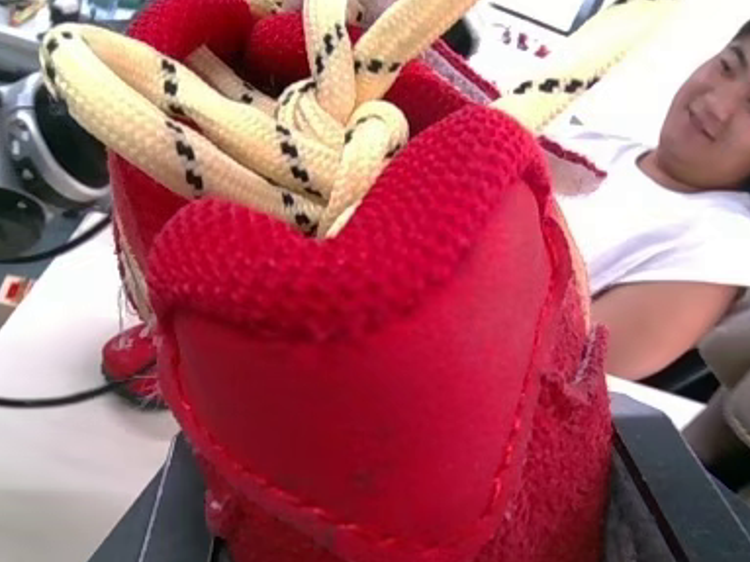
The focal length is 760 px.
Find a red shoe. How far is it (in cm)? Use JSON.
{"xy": [130, 355], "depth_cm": 50.8}
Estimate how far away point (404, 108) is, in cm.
7.0
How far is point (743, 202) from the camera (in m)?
1.02
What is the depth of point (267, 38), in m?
0.07
